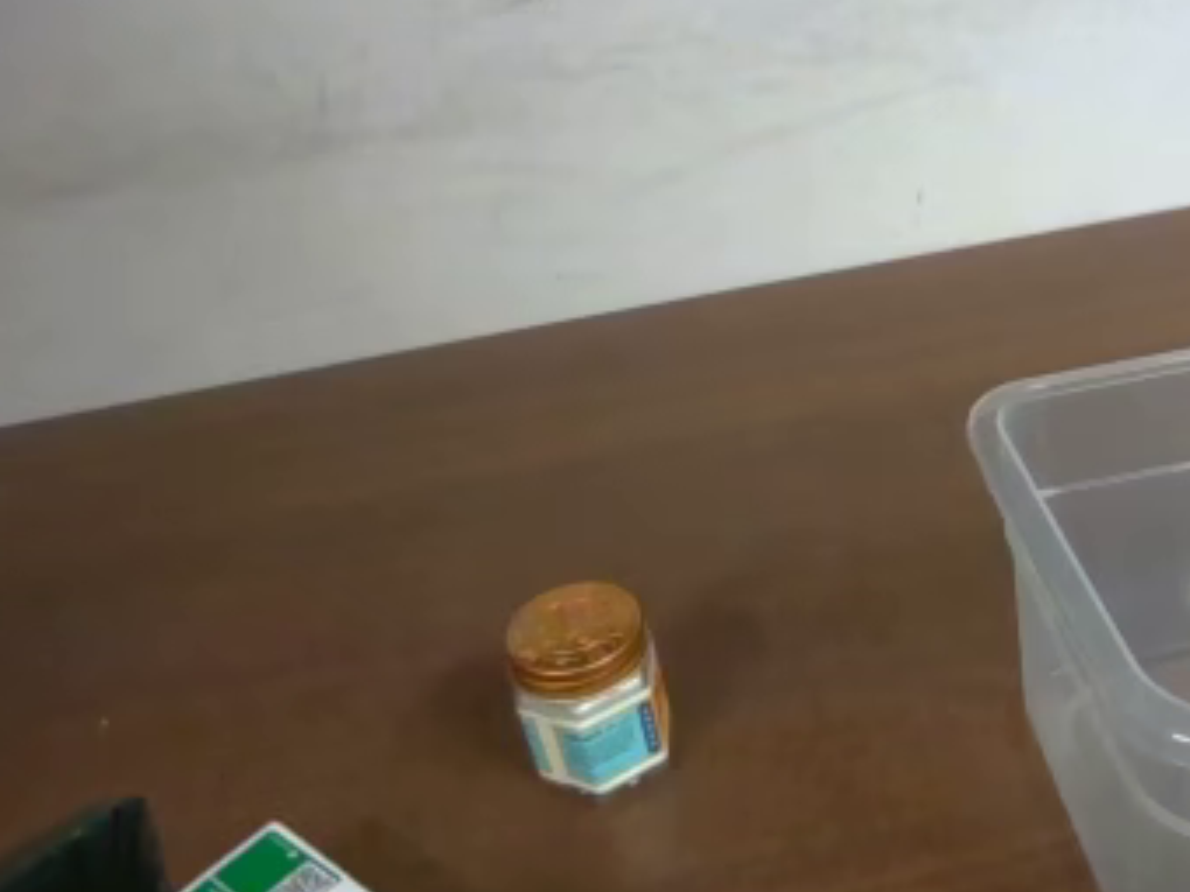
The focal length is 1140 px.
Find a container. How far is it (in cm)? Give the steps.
Position in the image: (579, 641)
Edge pixels: (566, 590), (610, 788)
Size in the image = √((610 − 566)² + (788 − 590)²) = 203 px
True size ≈ 5.9 cm
Depth = focal length × true size ÷ size in the image = 1140 × 5.9 ÷ 203 = 33.1 cm
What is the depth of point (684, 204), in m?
0.610
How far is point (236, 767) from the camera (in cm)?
37.0
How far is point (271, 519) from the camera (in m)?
0.503
